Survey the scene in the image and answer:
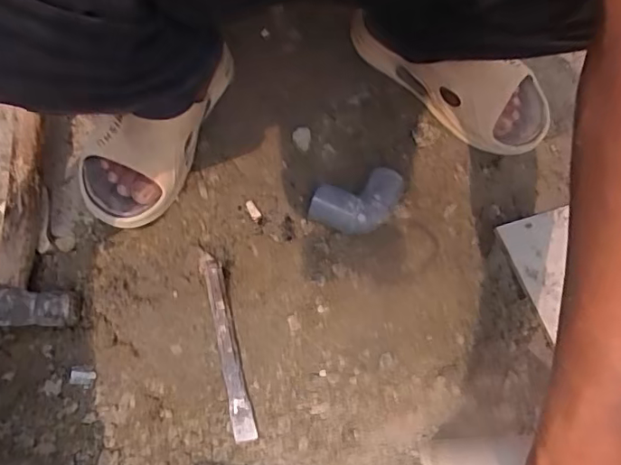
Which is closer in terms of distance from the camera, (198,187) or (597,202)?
(597,202)

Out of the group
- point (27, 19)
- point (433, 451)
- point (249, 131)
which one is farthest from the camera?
point (249, 131)

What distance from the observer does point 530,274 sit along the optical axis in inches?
20.34

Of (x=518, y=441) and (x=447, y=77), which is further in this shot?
(x=447, y=77)

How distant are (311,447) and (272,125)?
0.355 metres

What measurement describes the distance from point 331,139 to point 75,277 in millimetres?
314

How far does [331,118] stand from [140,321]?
31.3cm

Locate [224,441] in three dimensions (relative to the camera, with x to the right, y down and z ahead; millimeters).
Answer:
(-81, 196, 498)

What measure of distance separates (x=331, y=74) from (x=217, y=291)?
1.042 feet

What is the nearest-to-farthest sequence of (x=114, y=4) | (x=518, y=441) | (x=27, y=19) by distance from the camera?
(x=27, y=19)
(x=114, y=4)
(x=518, y=441)

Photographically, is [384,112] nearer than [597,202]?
No

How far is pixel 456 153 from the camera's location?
626 mm

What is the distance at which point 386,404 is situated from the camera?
1.722 feet

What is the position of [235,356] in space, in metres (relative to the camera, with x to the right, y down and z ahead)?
(-0.071, 0.117, 0.503)

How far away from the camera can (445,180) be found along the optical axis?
615 mm

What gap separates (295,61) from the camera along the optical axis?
67.6 cm

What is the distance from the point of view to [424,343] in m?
0.536

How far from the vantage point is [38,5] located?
0.248 metres

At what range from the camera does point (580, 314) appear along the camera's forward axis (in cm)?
28.1

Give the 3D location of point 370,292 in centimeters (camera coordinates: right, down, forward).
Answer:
(5.9, 5.9, 53.6)

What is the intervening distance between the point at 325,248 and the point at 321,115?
17.5cm

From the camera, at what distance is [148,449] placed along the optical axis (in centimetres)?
49.0

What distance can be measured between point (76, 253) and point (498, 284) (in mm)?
429
